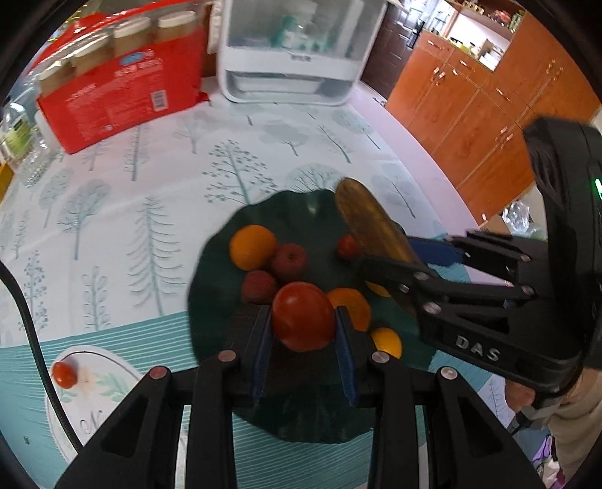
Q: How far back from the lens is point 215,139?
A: Around 286 millimetres
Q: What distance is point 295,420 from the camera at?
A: Around 148 millimetres
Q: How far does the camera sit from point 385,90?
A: Around 2077 millimetres
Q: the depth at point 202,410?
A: Around 50 millimetres
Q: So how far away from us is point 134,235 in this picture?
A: Around 204 millimetres
